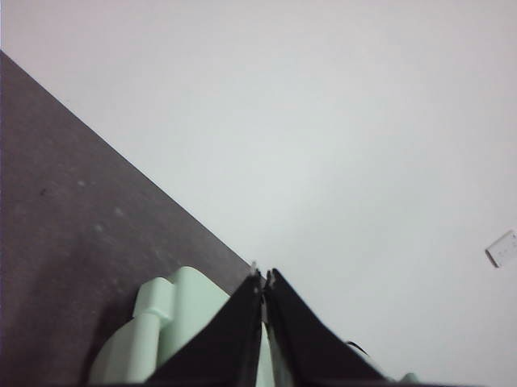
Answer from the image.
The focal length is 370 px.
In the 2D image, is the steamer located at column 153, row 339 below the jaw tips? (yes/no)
Yes.
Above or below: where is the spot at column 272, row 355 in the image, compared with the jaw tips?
Below.
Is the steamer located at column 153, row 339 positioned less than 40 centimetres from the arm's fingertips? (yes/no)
Yes.
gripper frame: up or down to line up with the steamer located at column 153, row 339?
Down.
